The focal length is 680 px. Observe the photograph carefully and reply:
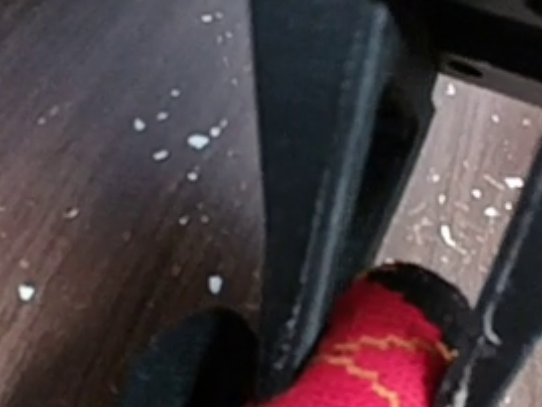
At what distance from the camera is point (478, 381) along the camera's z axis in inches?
3.49

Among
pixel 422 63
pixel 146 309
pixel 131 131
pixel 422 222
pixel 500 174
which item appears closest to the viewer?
pixel 422 63

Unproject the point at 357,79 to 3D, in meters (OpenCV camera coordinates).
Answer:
(0.012, -0.017, 0.090)

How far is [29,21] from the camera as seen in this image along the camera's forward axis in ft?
0.55

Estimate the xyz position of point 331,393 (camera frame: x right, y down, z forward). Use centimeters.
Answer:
(0.8, 2.7, 9.2)

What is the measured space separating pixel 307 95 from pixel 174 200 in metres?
0.07

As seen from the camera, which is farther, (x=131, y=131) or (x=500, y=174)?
(x=500, y=174)

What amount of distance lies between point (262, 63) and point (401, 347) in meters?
0.05

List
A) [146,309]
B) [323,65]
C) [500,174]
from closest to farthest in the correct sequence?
[323,65]
[146,309]
[500,174]

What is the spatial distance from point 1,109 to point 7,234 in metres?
0.03

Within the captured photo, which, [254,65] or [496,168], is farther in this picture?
[496,168]

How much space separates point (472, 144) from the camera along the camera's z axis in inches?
8.60

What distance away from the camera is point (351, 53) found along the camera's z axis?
3.50 inches

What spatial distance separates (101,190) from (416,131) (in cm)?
7.0

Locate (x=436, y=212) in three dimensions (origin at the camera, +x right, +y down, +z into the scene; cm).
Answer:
(4.7, 0.3, 19.1)

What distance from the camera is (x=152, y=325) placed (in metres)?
0.14

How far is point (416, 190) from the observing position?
19.3 cm

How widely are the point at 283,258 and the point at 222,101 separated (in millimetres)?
90

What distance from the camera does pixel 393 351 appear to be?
98 millimetres

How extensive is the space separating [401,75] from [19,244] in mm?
83

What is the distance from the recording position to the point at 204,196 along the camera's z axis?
6.31 inches

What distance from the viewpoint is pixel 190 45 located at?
18.8cm

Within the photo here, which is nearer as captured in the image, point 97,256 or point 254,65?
point 254,65
